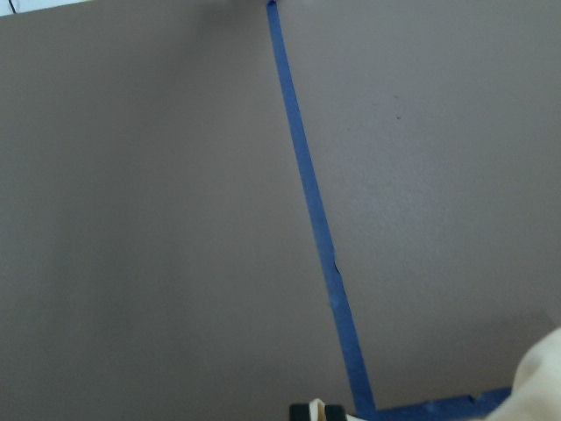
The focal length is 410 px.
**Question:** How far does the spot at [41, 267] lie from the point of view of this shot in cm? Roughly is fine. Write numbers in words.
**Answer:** Twenty-six centimetres.

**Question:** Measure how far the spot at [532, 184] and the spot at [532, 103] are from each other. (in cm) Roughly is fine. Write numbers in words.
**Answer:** Seven centimetres.

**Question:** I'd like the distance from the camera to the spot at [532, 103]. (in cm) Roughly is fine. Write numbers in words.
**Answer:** Twenty-nine centimetres.

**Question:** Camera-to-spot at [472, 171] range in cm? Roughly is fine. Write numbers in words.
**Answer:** Twenty-six centimetres.

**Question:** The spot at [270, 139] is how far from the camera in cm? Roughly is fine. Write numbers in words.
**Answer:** Twenty-nine centimetres.

